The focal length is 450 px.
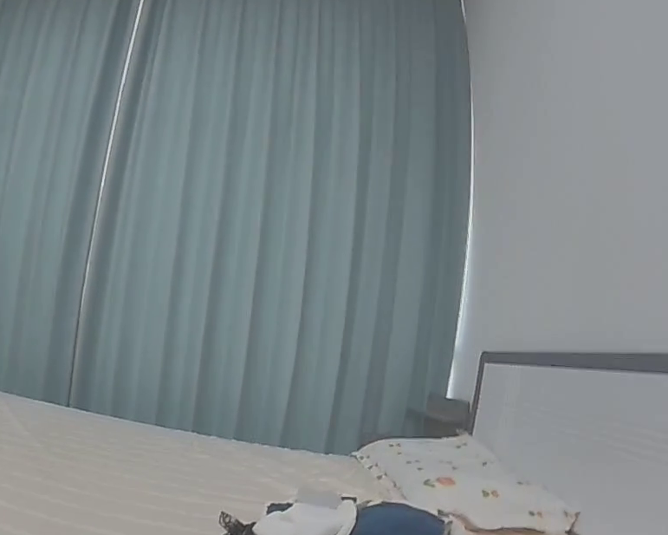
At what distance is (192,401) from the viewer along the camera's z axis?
71.92 inches

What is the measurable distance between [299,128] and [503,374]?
1345 mm

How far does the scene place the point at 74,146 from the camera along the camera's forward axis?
192.5cm

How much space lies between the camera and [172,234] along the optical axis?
1.935 m

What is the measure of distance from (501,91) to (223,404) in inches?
70.47

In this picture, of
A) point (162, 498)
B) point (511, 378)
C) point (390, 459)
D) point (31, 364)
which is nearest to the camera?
point (162, 498)

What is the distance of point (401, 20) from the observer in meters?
2.301

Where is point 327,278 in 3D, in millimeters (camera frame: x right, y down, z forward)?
(-24, 48, 2015)

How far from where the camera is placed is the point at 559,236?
142.0cm

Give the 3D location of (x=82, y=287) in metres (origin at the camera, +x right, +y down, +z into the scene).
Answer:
(-1.119, 0.065, 1.819)

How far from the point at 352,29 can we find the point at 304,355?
5.304 feet

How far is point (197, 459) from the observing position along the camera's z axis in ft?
3.812

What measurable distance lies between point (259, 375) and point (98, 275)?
0.866 metres

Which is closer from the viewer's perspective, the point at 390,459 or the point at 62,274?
the point at 390,459

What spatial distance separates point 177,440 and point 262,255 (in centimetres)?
90.7

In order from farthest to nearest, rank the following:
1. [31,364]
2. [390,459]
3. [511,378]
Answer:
[31,364] → [511,378] → [390,459]

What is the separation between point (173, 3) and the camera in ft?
7.006

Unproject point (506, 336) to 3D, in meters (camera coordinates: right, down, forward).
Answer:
(0.618, 0.223, 1.628)

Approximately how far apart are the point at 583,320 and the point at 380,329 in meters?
0.944

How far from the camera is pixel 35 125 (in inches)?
75.24

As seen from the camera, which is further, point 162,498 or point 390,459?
point 390,459

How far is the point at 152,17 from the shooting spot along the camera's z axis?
2103 mm

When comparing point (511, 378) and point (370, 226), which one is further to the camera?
point (370, 226)
